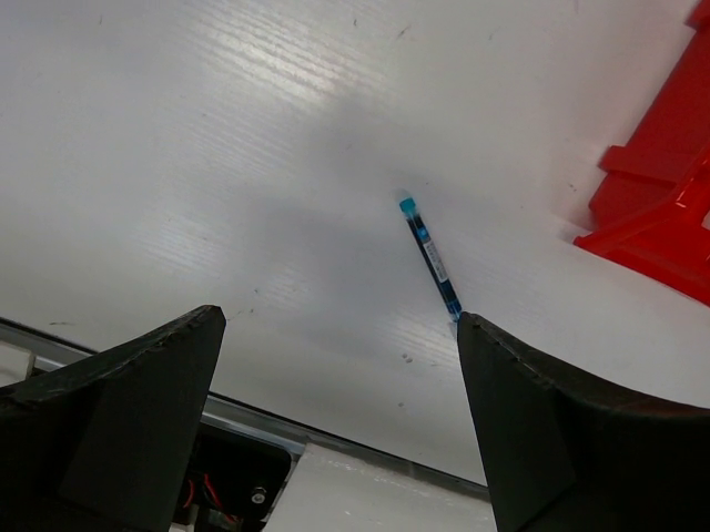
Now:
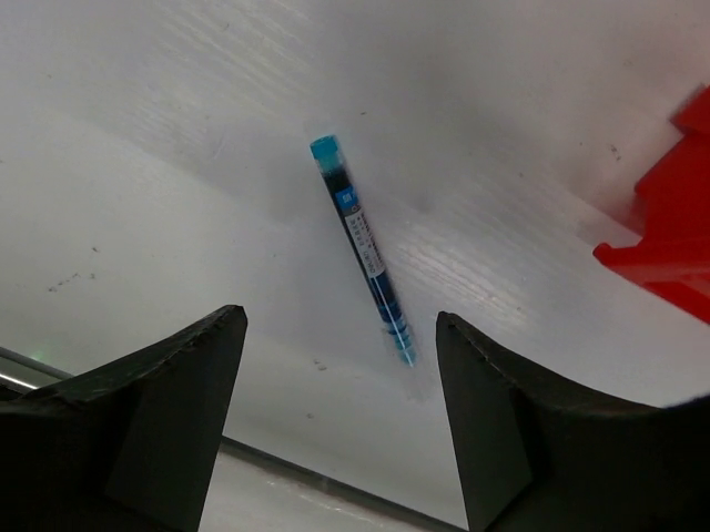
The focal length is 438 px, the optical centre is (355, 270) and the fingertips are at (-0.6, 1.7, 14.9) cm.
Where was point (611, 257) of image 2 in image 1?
[583, 242]
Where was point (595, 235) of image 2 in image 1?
[571, 237]
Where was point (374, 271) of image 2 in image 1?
[442, 278]
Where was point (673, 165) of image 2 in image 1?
[605, 189]
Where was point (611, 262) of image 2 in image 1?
[584, 245]
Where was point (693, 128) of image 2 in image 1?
[611, 168]
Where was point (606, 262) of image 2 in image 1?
[581, 245]
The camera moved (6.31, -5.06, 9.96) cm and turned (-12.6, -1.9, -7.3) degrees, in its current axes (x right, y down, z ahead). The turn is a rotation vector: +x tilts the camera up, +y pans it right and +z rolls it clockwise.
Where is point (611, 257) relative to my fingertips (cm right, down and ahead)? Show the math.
Match in image 1: (583, 242)
Lens distortion: small
Corrected for the turn = (583, 242) rotated by (12.6, 1.9, 7.3) degrees = (618, 173)
Shift in y = 173 - 257 = -84 px
Pixels from centre = 173 - 270 = -97 px
Depth = (focal length * move down - pixels from centre * move ahead) / shift = (438 * (-5.06) - (-97) * 9.96) / (-84) = (-2216.28 - (-966.12)) / (-84) = -1250.16 / (-84) = 14.9 cm
Right of the camera ≈ 8.9 cm
Down from the camera ≈ -0.4 cm
From the fingertips = (right, down, depth) - fingertips = (8.9, -0.4, 14.9) - (-0.6, 1.7, 14.9) = (9.5, -2.1, 0.0) cm
If I closed now, would that point be between the fingertips? no
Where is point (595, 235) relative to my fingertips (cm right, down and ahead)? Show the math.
Match in image 1: (571, 237)
Lens distortion: small
Corrected for the turn = (571, 237) rotated by (12.6, 1.9, 7.3) degrees = (606, 166)
Shift in y = 166 - 235 = -69 px
Pixels from centre = 166 - 270 = -104 px
Depth = (focal length * move down - pixels from centre * move ahead) / shift = (438 * (-5.06) - (-104) * 9.96) / (-69) = (-2216.28 - (-1035.84)) / (-69) = -1180.44 / (-69) = 17.1 cm
Right of the camera = (x - centre x) * depth / focal length = (595 - 355) * 17.1 / 438 = 9.4 cm
Down from the camera = (y - centre y) * depth / focal length = (235 - 270) * 17.1 / 438 = -1.4 cm
From the fingertips = (right, down, depth) - fingertips = (9.4, -1.4, 17.1) - (-0.6, 1.7, 14.9) = (10.0, -3.1, 2.2) cm
If I closed now, would that point be between the fingertips? no
